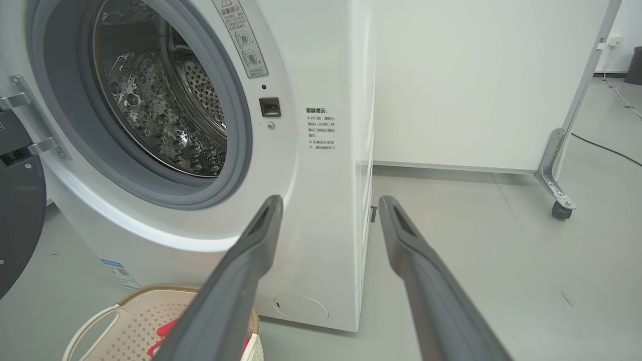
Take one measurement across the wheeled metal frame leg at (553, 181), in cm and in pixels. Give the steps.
True size ≈ 24.0 cm
Edges: (548, 139), (559, 218)
Size in pixels = √((559 − 548)² + (218 − 139)²) = 80 px
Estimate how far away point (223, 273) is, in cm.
6.7
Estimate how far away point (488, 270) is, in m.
0.59
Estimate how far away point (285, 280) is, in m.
0.41
